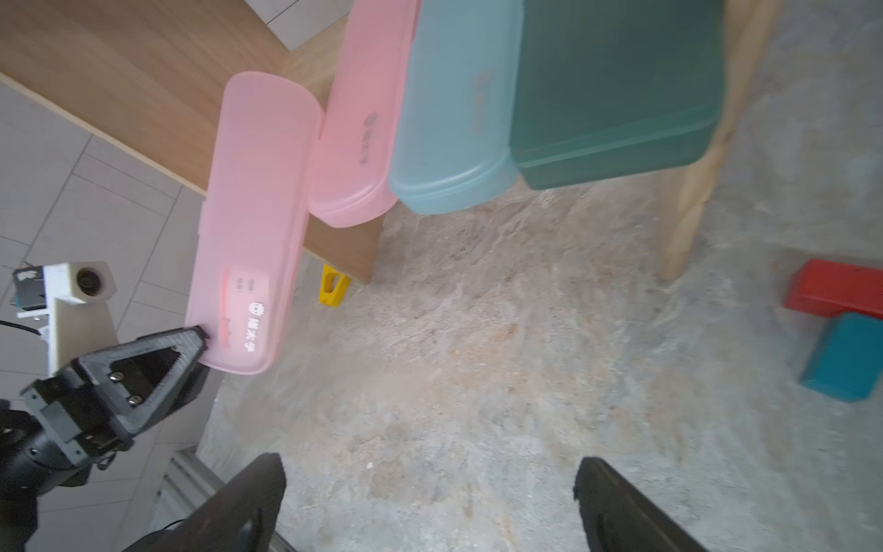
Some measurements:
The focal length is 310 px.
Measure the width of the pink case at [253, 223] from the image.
About 0.080 m

